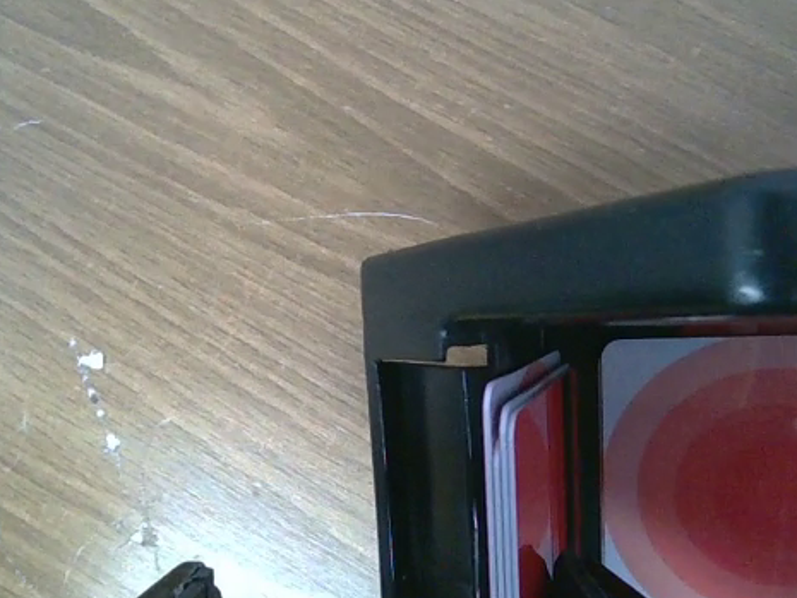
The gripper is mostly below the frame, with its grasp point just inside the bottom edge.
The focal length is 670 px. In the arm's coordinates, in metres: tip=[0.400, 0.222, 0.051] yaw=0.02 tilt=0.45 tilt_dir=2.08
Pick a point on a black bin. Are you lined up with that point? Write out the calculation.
Black bin: at (588, 252)
Spot straight below the gripper: (388, 596)
Gap right in the picture ≈ 0.025 m
Gap up in the picture ≈ 0.045 m
Picture right, in the arm's axes = (cos(yaw), sin(yaw)) = (cos(0.02), sin(0.02)) = (1.000, 0.020)
Picture up, in the arm's axes = (-sin(yaw), cos(yaw)) = (-0.020, 1.000)
Move = gap right · picture right + gap up · picture up = 0.025 · (1.000, 0.020) + 0.045 · (-0.020, 1.000) = (0.024, 0.045) m
Goal = tip + move = (0.400, 0.222) + (0.024, 0.045) = (0.424, 0.267) m
Distance to move = √(0.024² + 0.045²) = 0.051 m
Lined up (within 0.02 m)? 0.051 ≥ 0.02, so no
